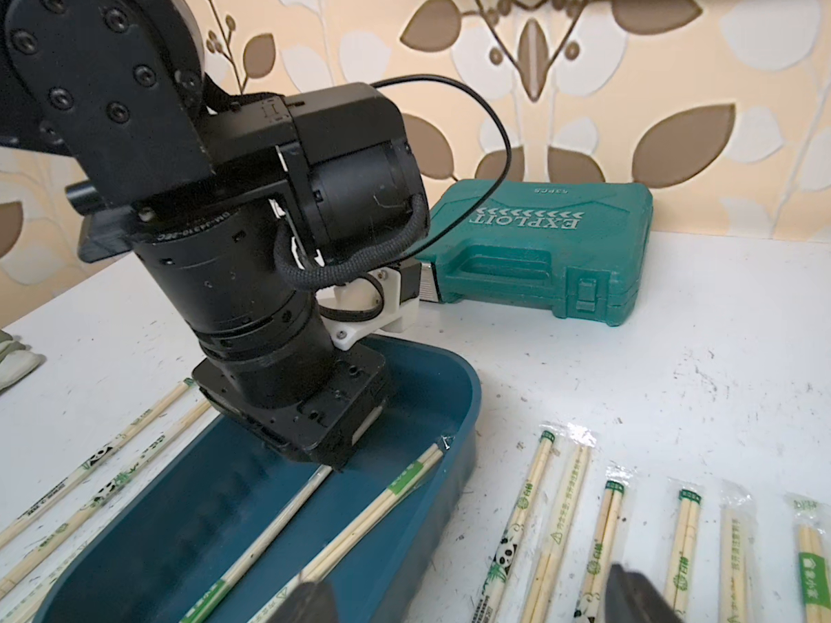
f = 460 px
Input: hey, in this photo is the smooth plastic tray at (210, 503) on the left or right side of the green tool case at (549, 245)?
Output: Left
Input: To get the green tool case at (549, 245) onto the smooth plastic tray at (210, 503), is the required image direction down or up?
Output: Down
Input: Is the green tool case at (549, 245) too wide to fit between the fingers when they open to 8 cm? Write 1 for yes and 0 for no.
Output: 1
